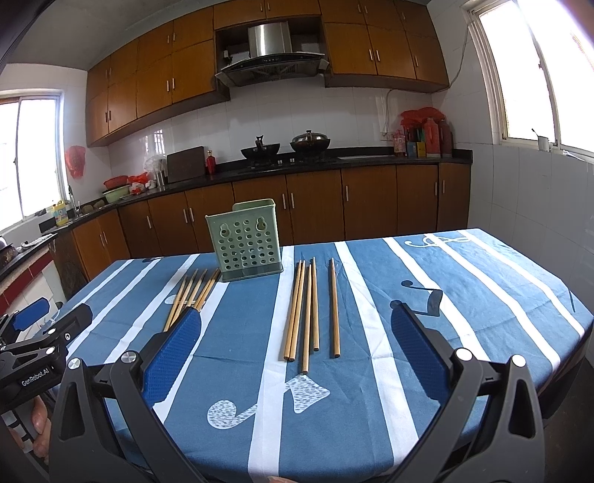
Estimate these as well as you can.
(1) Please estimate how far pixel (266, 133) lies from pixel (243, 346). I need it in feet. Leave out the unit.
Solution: 6.5
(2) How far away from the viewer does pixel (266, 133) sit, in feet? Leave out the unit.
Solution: 6.3
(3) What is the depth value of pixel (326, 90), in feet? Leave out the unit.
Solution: 5.8
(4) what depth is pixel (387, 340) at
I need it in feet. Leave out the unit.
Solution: 0.9
